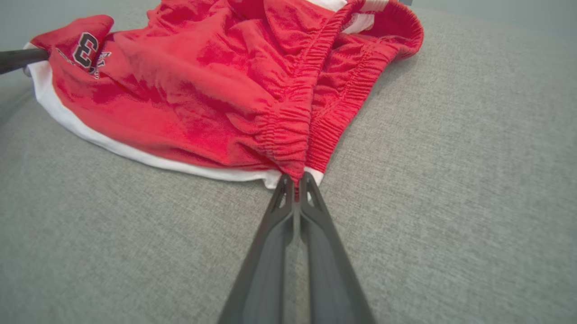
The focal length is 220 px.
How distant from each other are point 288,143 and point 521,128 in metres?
0.146

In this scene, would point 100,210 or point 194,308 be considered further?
point 100,210

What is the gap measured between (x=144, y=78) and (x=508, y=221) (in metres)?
0.227

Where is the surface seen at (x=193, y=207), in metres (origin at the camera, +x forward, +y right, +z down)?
(0.118, -0.051, 0.025)

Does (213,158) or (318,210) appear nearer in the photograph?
(318,210)

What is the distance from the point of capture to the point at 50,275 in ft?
0.362

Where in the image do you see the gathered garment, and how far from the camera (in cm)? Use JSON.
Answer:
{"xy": [216, 90], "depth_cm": 12.8}

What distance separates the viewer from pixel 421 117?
0.139 metres

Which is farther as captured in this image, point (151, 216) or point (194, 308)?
point (151, 216)

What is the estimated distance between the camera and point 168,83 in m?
0.141

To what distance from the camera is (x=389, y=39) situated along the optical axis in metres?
0.170

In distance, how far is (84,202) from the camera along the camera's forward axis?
0.128 m

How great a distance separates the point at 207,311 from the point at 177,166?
77 mm

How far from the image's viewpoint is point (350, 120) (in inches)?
5.24

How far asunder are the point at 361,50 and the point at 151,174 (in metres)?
0.161

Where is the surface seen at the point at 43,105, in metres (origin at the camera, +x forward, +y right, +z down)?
(0.172, -0.202, -0.045)

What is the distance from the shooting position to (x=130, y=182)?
13.1cm

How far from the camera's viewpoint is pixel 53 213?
12.8 cm
